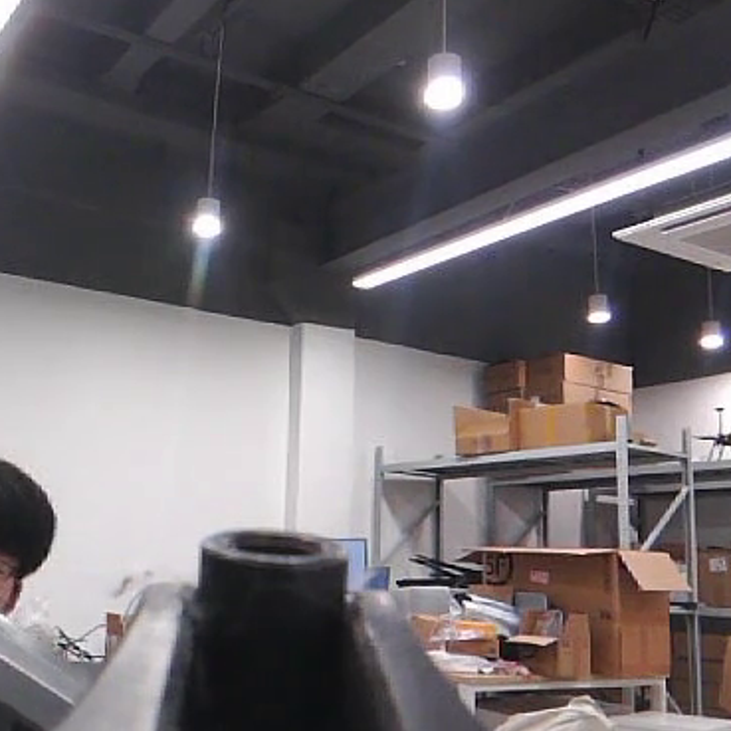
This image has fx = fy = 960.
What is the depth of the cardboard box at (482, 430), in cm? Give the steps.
Actual size ≈ 28.6 cm
Edges: (454, 430), (510, 430)
Size in the image = 510 - 454 = 56 px
Distance = focal length × actual size / size in the image = 960 × 28.6 / 56 = 490.3 cm
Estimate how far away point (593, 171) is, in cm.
382.1
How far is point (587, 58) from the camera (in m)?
3.607
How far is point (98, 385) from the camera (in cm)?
418.0
